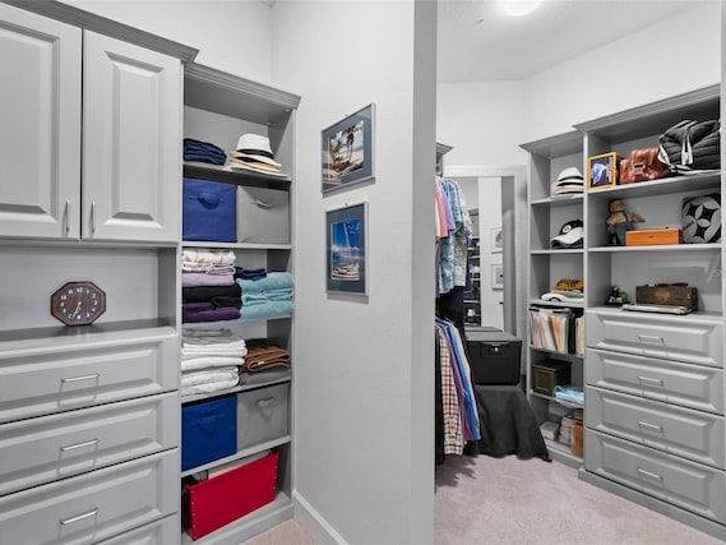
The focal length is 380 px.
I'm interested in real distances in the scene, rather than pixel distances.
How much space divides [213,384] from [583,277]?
2.43 m

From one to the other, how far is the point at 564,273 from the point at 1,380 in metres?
3.28

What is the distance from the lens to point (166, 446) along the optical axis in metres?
1.54

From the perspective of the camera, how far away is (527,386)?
2.96 meters

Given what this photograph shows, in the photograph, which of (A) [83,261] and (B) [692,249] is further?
(B) [692,249]

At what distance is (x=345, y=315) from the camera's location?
170 cm

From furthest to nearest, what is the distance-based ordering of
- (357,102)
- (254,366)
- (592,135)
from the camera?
(592,135) → (254,366) → (357,102)

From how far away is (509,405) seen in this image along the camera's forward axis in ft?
8.84

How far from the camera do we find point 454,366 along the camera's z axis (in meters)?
2.11

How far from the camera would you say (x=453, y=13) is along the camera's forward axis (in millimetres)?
2401

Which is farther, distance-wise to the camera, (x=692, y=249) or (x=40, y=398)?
(x=692, y=249)

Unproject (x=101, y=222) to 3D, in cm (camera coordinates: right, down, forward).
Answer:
(-99, -19, 141)

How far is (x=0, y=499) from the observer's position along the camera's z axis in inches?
47.7

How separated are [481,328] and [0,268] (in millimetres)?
2891

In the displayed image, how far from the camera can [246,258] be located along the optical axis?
2203mm

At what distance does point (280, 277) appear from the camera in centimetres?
199

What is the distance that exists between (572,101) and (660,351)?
192 centimetres

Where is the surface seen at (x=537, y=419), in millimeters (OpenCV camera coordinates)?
(1341, 1130, 2990)

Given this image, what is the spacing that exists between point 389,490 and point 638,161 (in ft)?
7.64

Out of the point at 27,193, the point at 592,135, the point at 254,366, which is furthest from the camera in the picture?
the point at 592,135

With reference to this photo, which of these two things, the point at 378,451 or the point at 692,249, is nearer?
the point at 378,451

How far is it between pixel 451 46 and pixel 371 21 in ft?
5.03

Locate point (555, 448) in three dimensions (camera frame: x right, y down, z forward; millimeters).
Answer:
(1336, 1225, 2706)
